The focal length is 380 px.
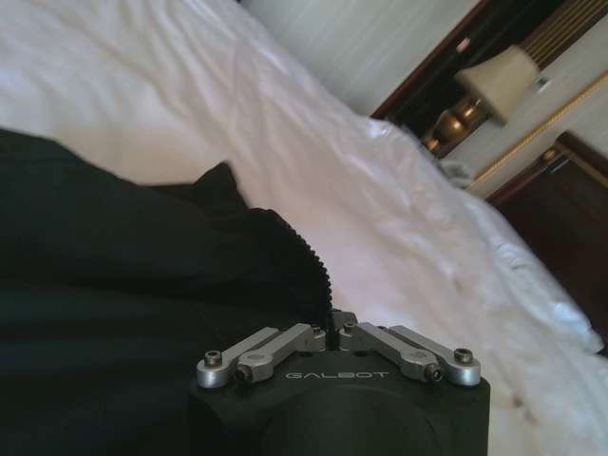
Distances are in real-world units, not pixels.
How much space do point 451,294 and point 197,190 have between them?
1.974 ft

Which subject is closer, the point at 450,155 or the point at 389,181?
the point at 389,181

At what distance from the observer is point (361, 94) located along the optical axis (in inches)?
139.00

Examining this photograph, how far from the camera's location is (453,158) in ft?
8.487

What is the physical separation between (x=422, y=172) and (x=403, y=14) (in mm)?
2497

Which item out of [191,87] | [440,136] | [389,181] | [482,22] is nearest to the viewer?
[191,87]

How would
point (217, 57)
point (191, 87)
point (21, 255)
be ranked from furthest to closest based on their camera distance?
1. point (217, 57)
2. point (191, 87)
3. point (21, 255)

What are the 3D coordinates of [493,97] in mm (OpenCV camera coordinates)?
(1077, -780, 2135)

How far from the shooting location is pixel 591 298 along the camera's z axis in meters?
1.581

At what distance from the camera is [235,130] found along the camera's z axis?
0.573 meters

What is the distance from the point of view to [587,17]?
7.322ft

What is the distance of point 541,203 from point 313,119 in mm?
1541

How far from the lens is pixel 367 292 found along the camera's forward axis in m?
0.545

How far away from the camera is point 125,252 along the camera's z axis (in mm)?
225

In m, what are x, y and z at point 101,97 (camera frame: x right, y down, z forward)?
(-0.218, -0.145, 0.396)

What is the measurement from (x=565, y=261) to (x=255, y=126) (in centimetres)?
171.2

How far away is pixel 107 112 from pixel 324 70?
3.259m

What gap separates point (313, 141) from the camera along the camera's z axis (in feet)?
2.776

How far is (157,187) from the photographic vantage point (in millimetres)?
354

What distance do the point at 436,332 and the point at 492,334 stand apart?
0.234m

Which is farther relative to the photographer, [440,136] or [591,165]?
[440,136]

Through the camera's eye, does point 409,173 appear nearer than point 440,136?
Yes

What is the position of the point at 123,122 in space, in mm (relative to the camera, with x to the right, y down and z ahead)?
(-195, -119, 398)
